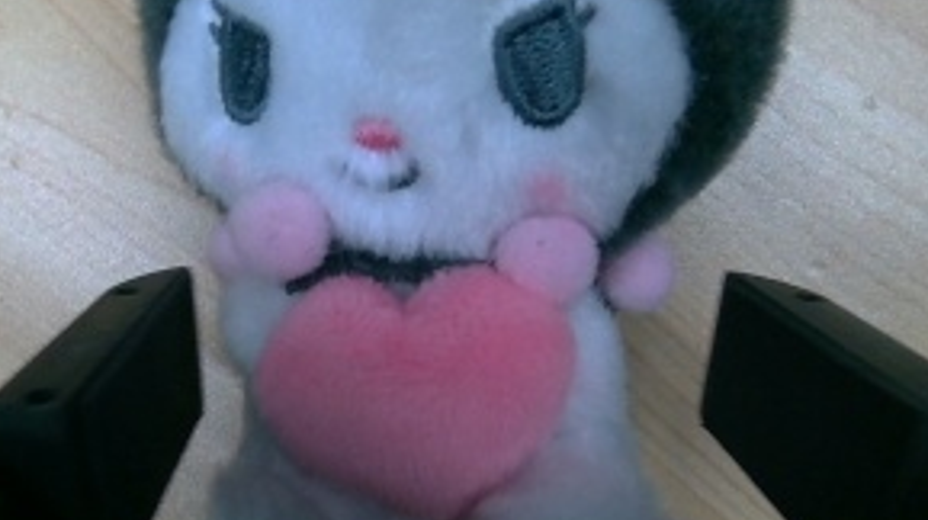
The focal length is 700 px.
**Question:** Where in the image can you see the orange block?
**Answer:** I can't see the orange block here.

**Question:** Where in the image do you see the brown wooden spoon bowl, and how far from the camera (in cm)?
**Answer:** I don't see the brown wooden spoon bowl anywhere in the frame.

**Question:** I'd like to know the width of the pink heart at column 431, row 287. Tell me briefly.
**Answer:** I'd say 2.7cm.

